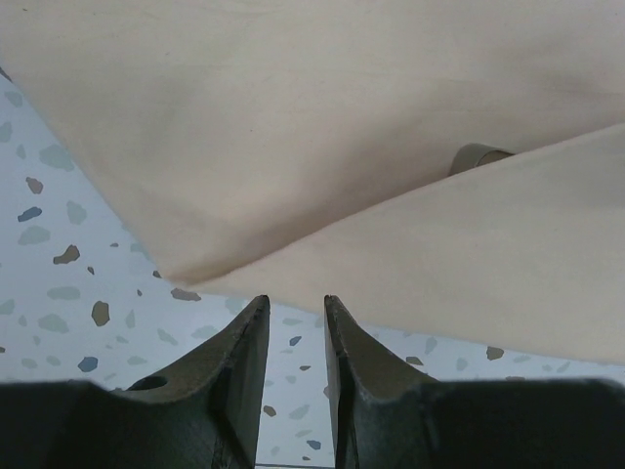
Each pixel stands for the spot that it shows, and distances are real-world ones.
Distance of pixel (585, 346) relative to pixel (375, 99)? 28.5 cm
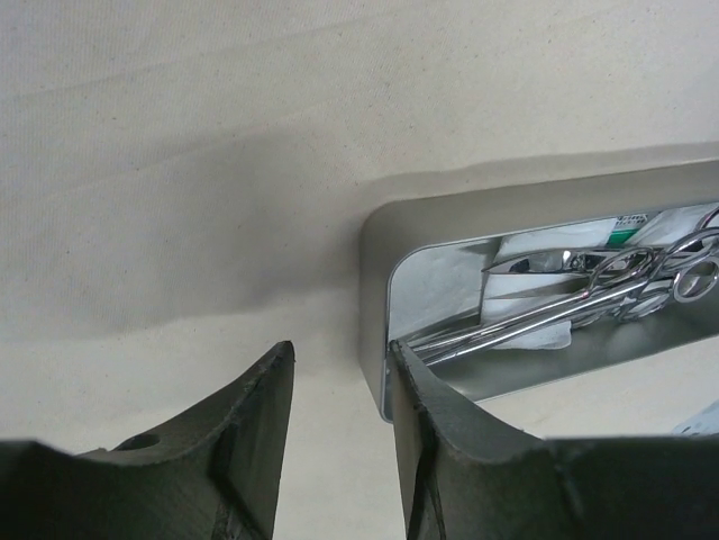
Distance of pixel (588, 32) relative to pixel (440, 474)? 14.2 cm
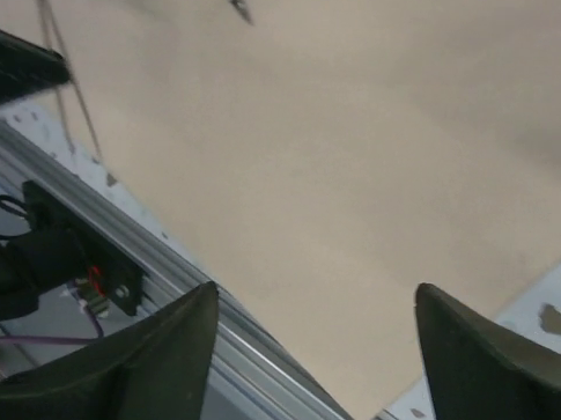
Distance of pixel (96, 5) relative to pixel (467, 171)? 30.5 cm
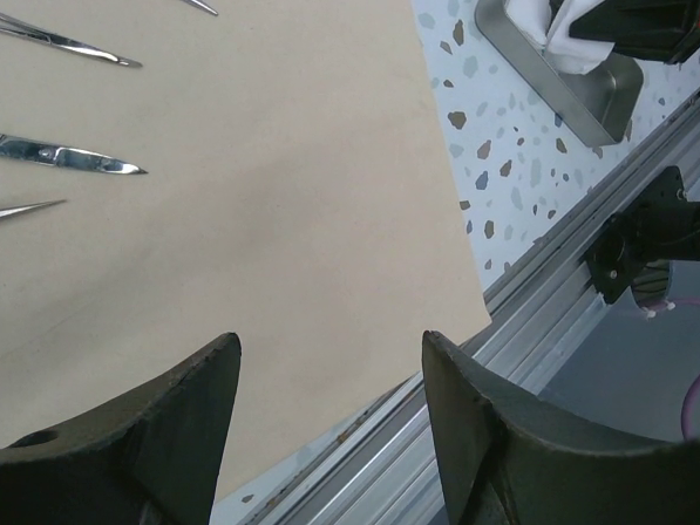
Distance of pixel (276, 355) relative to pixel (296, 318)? 2.7 cm
